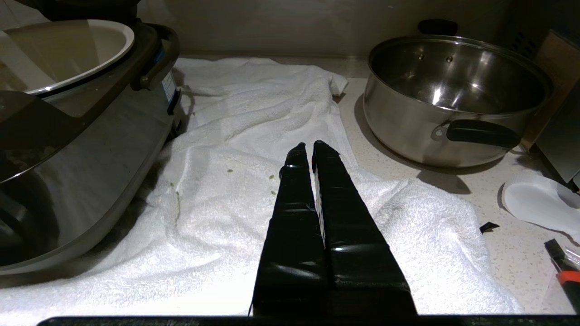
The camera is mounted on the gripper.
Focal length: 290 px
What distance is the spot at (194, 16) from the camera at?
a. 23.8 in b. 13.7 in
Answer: a
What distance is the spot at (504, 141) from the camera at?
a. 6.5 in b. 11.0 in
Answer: b
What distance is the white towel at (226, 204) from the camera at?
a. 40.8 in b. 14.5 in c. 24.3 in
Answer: b
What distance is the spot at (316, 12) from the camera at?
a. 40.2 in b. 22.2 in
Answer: b
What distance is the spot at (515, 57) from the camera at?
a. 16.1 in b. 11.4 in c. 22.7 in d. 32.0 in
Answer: a
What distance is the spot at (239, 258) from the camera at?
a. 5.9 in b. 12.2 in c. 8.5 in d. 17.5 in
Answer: b
